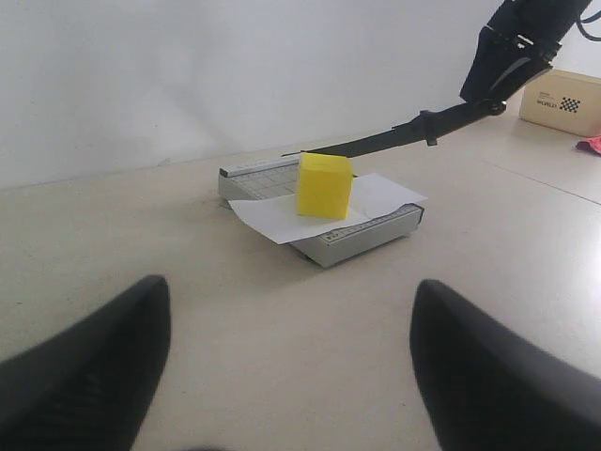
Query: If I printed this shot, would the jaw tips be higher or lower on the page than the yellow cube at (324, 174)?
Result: The jaw tips are lower in the shot.
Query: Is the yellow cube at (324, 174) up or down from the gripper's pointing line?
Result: Move the gripper down.
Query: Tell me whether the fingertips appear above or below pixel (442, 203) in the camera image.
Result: In the camera image, the fingertips are below pixel (442, 203).
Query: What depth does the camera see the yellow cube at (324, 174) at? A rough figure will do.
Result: I'd say 53 centimeters.
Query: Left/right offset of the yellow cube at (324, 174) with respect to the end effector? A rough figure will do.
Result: About 4 centimeters right, I think.
